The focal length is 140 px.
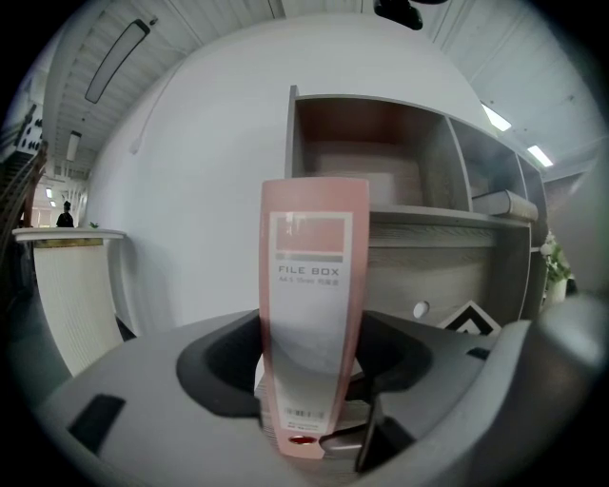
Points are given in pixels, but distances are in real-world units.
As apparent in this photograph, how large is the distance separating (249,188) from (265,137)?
0.161 m

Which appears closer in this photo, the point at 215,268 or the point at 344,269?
the point at 344,269

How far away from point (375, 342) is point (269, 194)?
0.096 metres

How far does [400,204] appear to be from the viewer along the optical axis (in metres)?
0.301

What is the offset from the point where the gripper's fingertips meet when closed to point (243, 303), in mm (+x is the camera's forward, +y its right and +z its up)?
(257, -187, -119)

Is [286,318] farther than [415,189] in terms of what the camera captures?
No

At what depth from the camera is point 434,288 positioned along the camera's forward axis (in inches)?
11.33

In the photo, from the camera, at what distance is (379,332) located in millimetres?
61

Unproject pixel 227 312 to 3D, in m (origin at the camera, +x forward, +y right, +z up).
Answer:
(0.376, -0.237, -0.210)

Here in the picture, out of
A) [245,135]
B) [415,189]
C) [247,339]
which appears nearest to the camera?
[247,339]

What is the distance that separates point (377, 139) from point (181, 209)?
0.629m

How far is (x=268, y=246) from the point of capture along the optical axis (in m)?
0.073

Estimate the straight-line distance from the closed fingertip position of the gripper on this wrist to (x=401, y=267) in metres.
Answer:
0.284

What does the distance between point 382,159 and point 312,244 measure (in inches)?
14.20

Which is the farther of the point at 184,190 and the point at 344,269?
the point at 184,190

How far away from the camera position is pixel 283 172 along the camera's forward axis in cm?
34.4

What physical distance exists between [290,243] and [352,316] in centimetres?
4.7

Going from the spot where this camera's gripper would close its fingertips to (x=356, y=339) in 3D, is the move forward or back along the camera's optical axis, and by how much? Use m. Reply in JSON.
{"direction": "back", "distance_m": 0.045}

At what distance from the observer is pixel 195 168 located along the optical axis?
0.385 metres

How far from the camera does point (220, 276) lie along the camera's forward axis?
375mm

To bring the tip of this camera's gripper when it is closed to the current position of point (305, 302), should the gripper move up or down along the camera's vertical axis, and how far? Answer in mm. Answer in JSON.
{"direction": "up", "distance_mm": 23}

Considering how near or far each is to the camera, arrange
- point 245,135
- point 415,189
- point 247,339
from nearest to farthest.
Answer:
point 247,339, point 415,189, point 245,135

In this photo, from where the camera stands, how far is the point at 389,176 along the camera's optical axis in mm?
301

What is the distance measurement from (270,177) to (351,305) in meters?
0.368

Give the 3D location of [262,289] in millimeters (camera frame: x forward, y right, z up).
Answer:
(75, -24, -26)

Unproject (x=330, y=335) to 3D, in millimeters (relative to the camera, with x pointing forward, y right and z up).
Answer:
(66, 12, -48)

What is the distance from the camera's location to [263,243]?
0.074m
